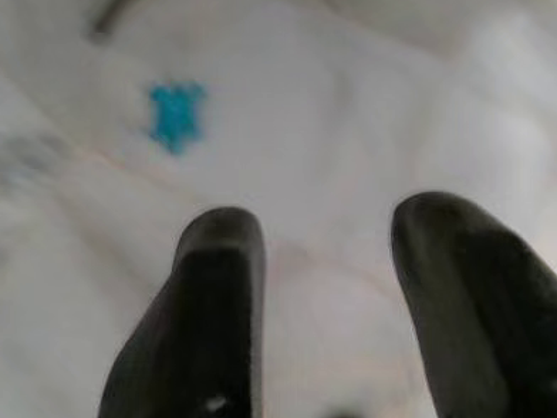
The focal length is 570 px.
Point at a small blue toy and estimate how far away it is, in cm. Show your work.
Pixel: (178, 101)
Opposite edges: (155, 119), (199, 119)
Size in pixels = 199 - 155 = 44 px
Real size ≈ 5.5 cm
Depth = focal length × real size / size in pixels = 570 × 5.5 / 44 = 71.2 cm
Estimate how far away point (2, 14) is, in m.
0.820
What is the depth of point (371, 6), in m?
0.780
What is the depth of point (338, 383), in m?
0.608
